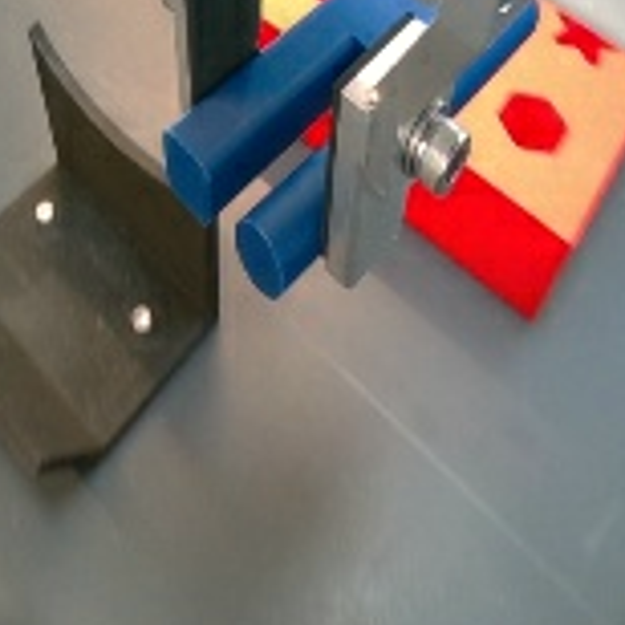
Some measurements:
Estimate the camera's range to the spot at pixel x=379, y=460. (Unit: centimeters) about 29.6 centimeters
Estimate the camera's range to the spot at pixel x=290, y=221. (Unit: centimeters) about 13.2 centimeters
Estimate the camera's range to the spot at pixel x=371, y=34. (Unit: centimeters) about 15.6 centimeters
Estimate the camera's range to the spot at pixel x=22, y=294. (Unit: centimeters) about 30.4 centimeters
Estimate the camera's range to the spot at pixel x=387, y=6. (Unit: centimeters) about 16.0 centimeters
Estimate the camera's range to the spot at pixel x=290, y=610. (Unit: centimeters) about 26.2 centimeters
